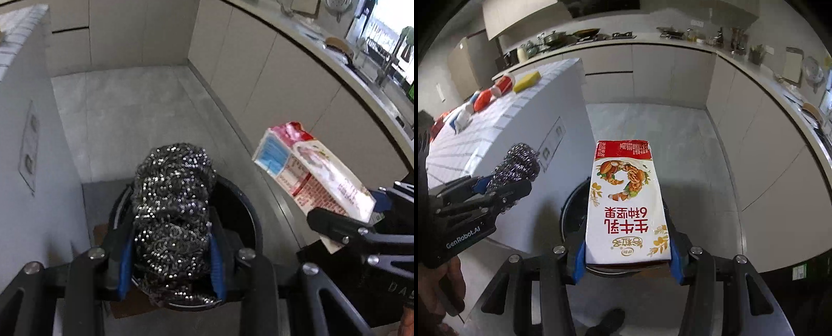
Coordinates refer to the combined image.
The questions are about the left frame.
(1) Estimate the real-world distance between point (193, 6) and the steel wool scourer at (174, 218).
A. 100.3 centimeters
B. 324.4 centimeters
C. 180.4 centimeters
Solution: C
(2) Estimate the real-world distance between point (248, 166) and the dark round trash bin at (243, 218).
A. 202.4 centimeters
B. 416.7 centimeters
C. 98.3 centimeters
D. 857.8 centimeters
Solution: C
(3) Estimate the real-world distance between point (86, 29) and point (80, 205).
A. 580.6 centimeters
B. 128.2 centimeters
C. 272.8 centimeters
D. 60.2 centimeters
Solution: B
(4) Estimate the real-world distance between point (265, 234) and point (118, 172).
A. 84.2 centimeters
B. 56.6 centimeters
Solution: A
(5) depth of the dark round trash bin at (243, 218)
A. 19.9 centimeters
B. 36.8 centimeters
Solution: B
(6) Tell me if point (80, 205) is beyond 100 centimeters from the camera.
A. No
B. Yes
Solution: A
